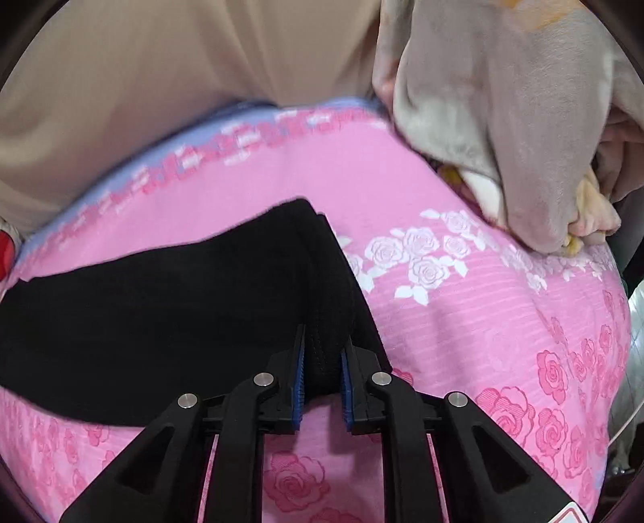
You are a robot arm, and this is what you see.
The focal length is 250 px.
What's the depth to the spot at pixel column 433, row 413?

Around 0.065 m

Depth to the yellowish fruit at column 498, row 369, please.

Not in this picture

How far does the camera sit from the spot at pixel column 225, row 373?

Around 0.116 m

I'm trying to tell which is farther from the camera, the spot at pixel column 139, row 361 or the grey-beige blanket at column 503, row 121.

The grey-beige blanket at column 503, row 121

